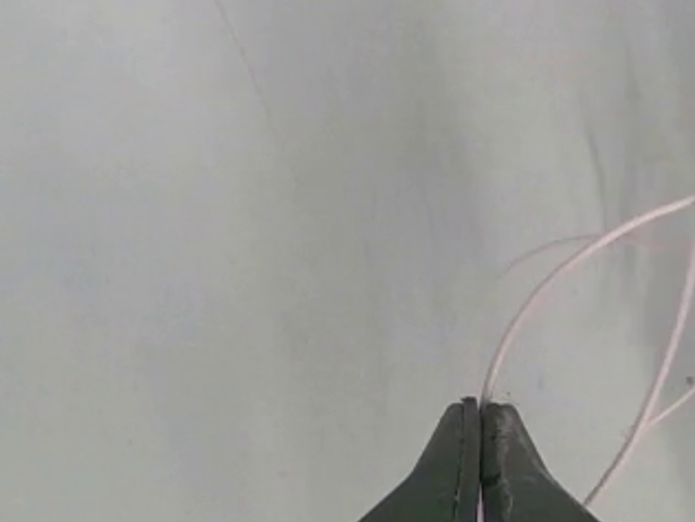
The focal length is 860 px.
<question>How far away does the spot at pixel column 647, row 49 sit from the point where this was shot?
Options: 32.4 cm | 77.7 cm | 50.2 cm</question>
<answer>32.4 cm</answer>
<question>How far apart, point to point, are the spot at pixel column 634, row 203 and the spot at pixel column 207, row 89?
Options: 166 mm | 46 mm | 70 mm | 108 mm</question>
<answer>166 mm</answer>
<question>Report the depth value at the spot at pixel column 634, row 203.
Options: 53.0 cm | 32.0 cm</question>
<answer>32.0 cm</answer>
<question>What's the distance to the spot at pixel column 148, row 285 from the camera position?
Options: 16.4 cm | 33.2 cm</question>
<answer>33.2 cm</answer>
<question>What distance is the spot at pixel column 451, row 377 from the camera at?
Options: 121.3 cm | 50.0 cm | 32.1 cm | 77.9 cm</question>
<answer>32.1 cm</answer>
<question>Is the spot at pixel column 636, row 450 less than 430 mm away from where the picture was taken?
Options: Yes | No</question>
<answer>Yes</answer>
